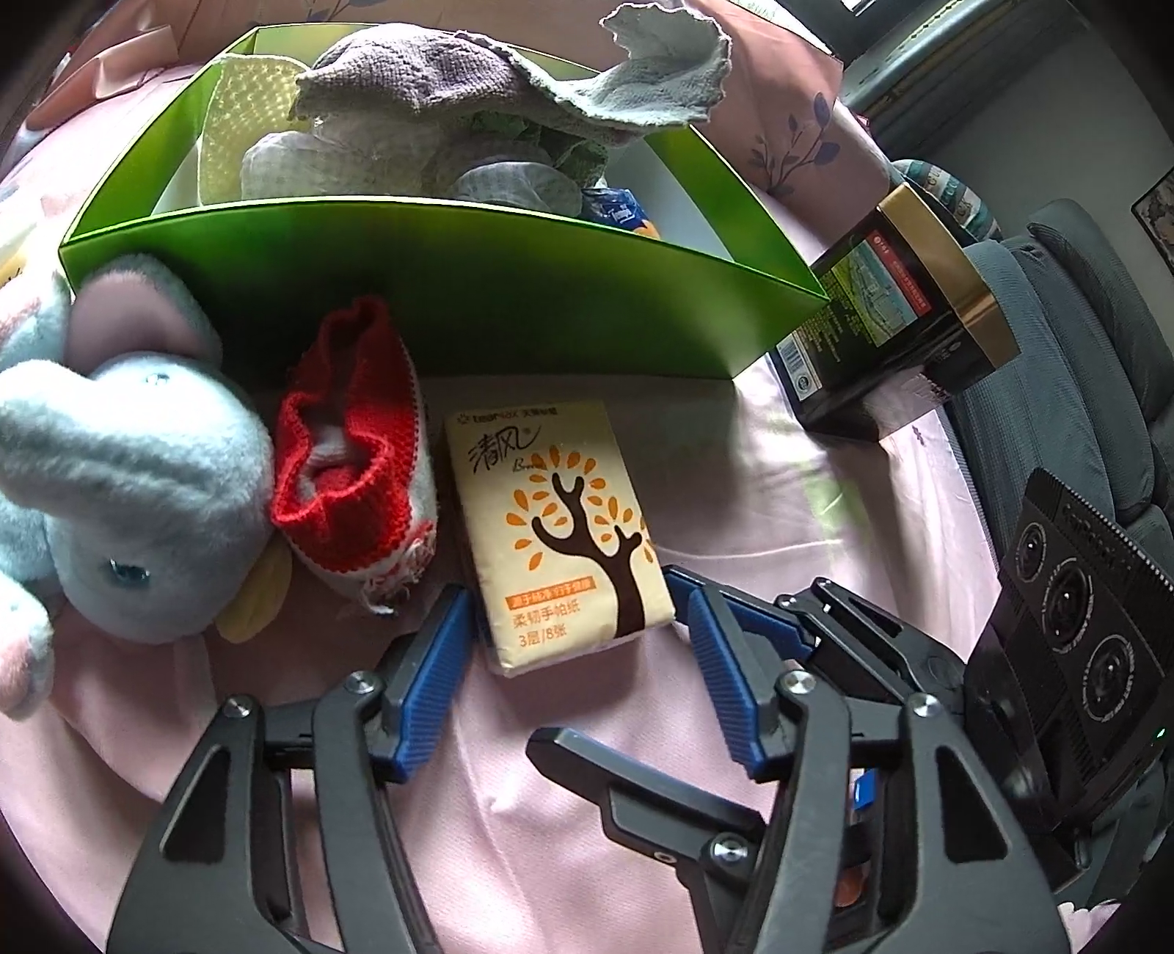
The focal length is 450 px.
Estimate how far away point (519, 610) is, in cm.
10.5
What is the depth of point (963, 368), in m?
0.200
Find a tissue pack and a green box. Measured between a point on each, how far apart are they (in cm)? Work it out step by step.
Tissue pack: pixel (564, 561), depth: about 11.5 cm
Green box: pixel (486, 289), depth: about 11.5 cm
Gap across the image: about 7.7 cm
Depth gap = 11.5 - 11.5 = 0.0 cm
Distance = sqrt(gap across the image^2 + depth gap^2) = sqrt(7.7^2 + 0.0^2) = 7.7 cm
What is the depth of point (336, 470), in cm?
8.1
